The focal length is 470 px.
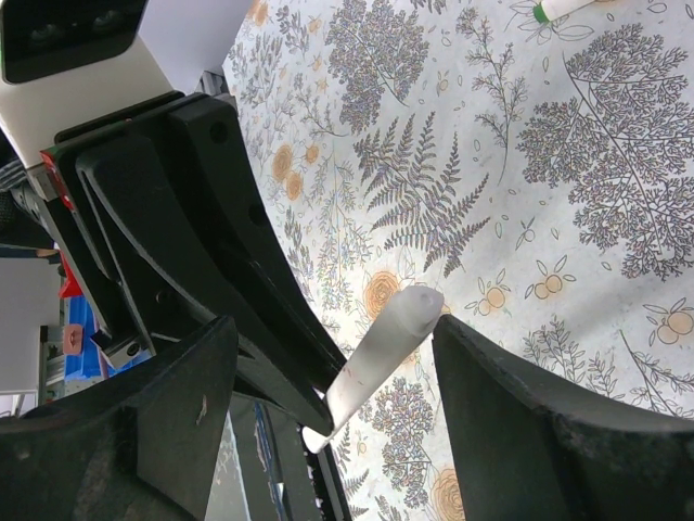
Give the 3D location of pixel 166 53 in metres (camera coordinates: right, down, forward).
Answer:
(-0.265, -0.303, 0.682)

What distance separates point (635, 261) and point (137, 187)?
0.726ft

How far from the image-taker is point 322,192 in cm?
43.7

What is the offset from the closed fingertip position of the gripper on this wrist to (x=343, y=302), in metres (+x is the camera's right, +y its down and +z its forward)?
(0.000, 0.015, 0.247)

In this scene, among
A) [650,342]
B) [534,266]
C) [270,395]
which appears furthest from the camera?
[534,266]

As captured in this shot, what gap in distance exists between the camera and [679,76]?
221 millimetres

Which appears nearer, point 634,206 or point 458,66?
point 634,206

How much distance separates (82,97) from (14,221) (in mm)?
126

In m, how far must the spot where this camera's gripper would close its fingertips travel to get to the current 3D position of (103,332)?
0.106

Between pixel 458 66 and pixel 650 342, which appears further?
pixel 458 66

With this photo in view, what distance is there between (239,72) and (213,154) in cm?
51.1

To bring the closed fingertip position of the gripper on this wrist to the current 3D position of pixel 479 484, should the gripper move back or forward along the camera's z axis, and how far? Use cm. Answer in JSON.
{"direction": "back", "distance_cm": 4.8}

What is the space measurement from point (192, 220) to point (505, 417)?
0.424 feet

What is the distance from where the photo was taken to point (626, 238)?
0.759ft

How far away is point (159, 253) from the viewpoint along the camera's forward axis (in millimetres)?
150

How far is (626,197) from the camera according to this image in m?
0.233

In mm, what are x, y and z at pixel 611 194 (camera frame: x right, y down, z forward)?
(133, -33, 239)

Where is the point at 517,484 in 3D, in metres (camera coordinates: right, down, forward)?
(0.029, 0.038, 0.079)

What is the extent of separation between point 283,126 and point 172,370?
1.475ft

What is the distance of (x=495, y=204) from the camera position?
0.291 m

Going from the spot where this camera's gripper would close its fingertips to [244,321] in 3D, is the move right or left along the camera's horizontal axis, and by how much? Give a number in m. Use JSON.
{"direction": "left", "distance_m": 0.032}

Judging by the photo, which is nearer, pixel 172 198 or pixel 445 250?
pixel 172 198

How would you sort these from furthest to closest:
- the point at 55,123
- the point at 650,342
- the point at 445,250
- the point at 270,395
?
the point at 445,250 → the point at 650,342 → the point at 270,395 → the point at 55,123

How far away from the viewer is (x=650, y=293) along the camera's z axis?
22.0cm

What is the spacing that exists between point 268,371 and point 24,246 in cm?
17.6

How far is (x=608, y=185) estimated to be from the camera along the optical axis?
0.240 m

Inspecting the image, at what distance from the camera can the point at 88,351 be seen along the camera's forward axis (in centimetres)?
79.4
